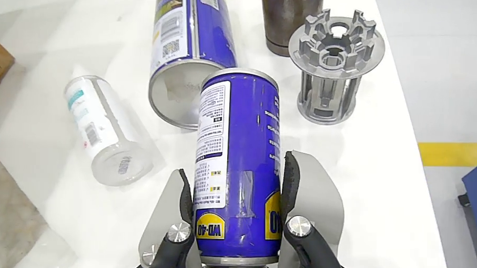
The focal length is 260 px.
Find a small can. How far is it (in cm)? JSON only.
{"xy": [192, 41], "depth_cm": 16.8}
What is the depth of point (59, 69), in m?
0.279
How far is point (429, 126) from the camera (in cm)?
96.2
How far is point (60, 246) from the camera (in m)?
0.182
